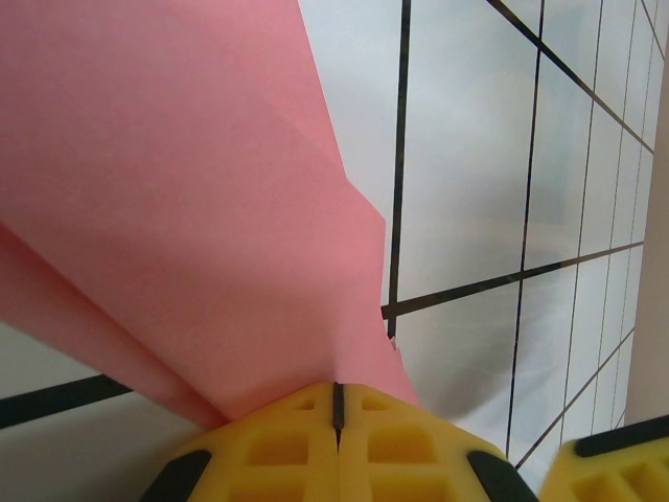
Lining my fingers up with the paper near (178, 188) takes a sideways move of 2.6 centimeters to the left.
For pointing at the paper near (178, 188), the required shift in the wrist image is up.
Looking through the camera, the paper near (178, 188) is about 6.7 centimeters away.
